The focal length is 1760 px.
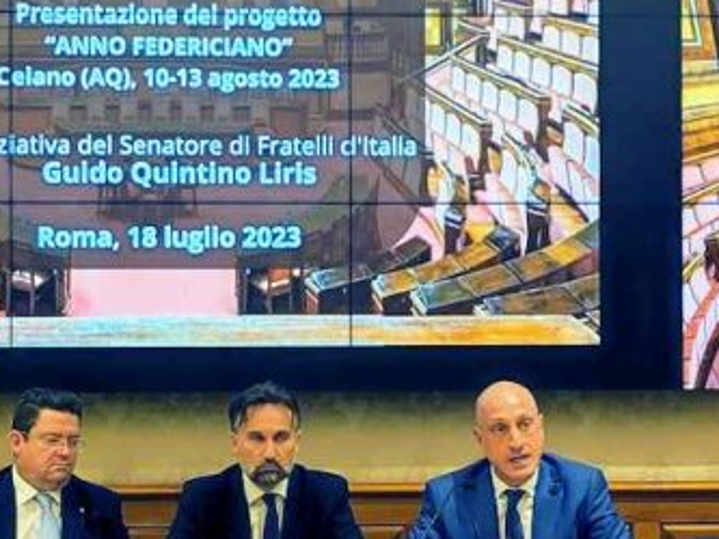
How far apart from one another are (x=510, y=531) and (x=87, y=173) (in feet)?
4.98

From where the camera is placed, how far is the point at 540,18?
4854 mm

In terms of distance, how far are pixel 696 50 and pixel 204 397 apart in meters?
1.69

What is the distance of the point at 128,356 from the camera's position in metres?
4.80

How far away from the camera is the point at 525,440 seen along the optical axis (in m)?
4.16

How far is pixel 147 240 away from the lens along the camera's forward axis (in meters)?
4.77

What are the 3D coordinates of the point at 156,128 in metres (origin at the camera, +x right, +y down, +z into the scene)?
(-0.55, -0.38, 4.77)

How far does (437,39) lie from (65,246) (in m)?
1.16

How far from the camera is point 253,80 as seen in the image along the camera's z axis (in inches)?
189

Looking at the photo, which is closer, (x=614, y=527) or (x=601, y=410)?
(x=614, y=527)

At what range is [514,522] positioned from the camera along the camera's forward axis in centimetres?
419

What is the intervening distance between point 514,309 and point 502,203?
293mm

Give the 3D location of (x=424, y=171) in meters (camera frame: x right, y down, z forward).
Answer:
(0.18, -0.27, 4.82)

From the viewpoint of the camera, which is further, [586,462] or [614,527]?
[586,462]

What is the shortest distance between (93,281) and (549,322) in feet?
4.10

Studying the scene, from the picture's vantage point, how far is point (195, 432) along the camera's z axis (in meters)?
5.03

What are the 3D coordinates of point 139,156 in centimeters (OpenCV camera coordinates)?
(-60, -31, 477)

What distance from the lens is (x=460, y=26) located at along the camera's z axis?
15.9ft

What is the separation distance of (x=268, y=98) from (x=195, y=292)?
1.86ft

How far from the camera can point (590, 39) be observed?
4847mm
